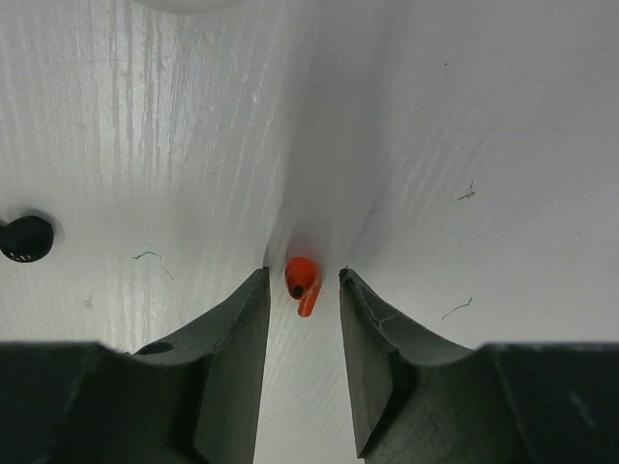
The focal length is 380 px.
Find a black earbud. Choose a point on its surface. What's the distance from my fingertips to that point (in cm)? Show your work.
Where the fingertips would meet: pixel (304, 275), depth ≈ 14.9 cm
Black earbud: pixel (26, 239), depth ≈ 13.3 cm
Ahead = object depth - fingertip depth = 13.3 - 14.9 = -1.6 cm
Right of the fingertips ≈ -9.9 cm
Down from the fingertips ≈ -1.5 cm
Straight-line distance = sqrt(ahead^2 + right^2 + down^2) = sqrt((-1.6)^2 + (-9.9)^2 + (-1.5)^2) = 10.1 cm
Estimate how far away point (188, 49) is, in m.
0.108
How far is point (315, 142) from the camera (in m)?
0.126
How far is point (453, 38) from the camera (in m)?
0.110
